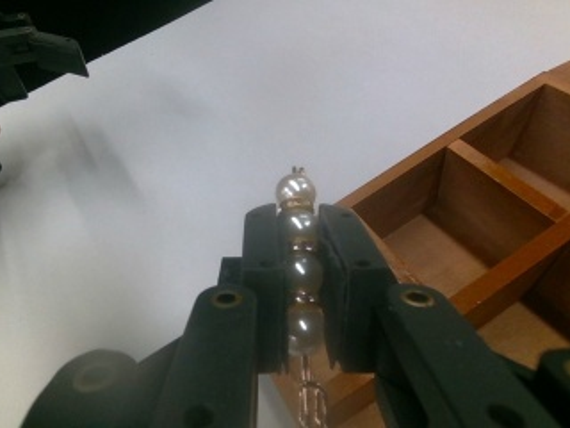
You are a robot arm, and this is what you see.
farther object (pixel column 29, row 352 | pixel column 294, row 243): pixel column 29, row 352
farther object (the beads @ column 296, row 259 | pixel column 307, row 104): pixel column 307, row 104
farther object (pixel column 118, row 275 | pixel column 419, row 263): pixel column 118, row 275
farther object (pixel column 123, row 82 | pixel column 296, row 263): pixel column 123, row 82
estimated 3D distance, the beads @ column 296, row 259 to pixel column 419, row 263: 134 millimeters
